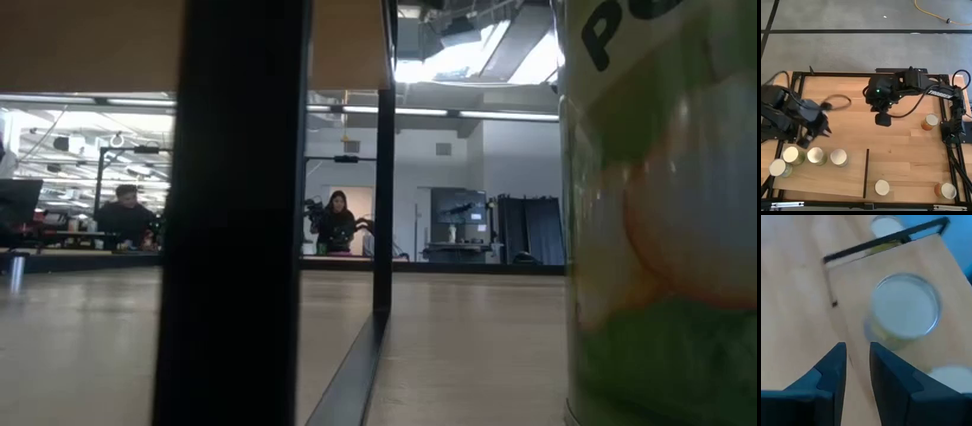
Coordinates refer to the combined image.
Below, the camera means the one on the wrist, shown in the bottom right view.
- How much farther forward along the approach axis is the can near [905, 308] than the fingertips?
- 0.095 m.
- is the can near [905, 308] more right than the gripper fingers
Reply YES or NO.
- YES.
